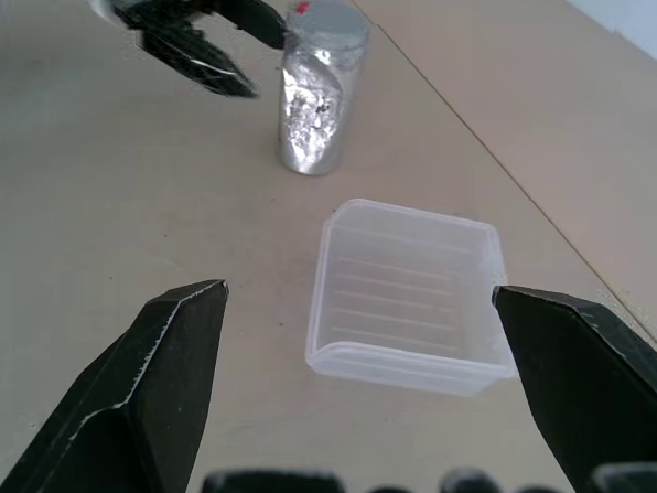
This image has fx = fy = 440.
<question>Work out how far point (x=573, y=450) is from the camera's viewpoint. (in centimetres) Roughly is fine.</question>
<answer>roughly 7 cm</answer>
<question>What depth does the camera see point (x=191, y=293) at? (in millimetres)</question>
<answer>roughly 84 mm</answer>
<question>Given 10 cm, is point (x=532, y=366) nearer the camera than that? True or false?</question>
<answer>true</answer>
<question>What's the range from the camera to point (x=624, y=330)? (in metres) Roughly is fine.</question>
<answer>roughly 0.07 m</answer>
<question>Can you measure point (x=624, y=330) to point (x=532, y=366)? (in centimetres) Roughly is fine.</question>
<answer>roughly 2 cm</answer>
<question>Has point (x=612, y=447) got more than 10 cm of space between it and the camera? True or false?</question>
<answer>false</answer>
